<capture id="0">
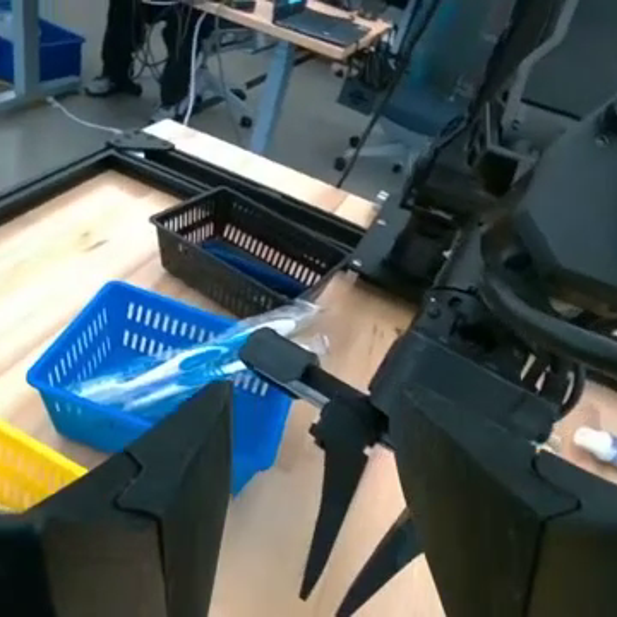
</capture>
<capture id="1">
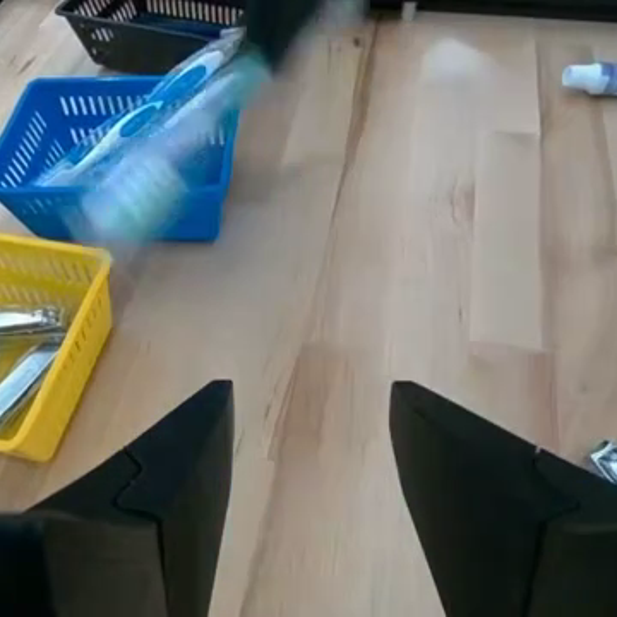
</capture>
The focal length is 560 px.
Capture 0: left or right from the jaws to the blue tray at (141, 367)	Left.
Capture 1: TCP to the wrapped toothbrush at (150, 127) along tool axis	28.0 cm.
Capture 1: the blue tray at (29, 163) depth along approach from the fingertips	29.5 cm.
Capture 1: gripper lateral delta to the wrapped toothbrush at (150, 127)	8.6 cm to the left.
